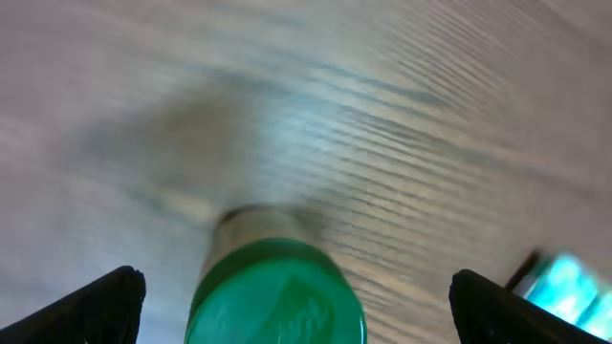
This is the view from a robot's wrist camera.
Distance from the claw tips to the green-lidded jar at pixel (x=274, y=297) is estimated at 1.1 centimetres.
